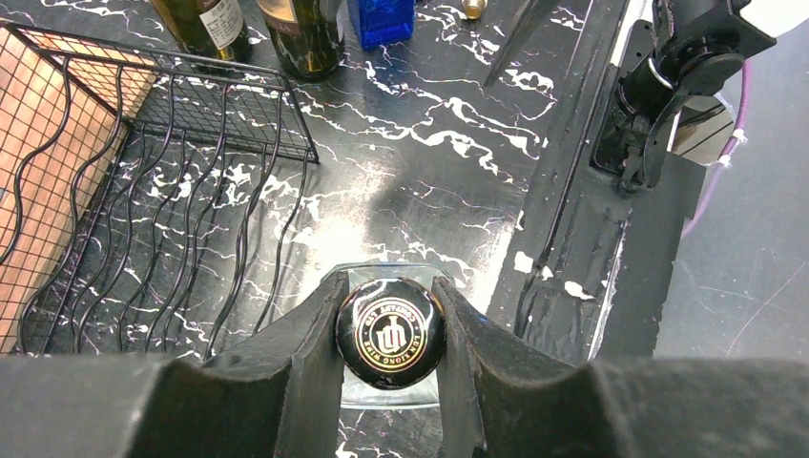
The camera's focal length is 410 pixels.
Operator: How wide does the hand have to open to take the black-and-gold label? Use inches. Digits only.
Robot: 0.7
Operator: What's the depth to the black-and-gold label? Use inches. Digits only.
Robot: 4.3
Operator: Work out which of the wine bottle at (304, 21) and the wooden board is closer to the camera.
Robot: wine bottle
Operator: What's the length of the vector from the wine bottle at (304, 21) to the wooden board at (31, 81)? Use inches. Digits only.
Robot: 11.7
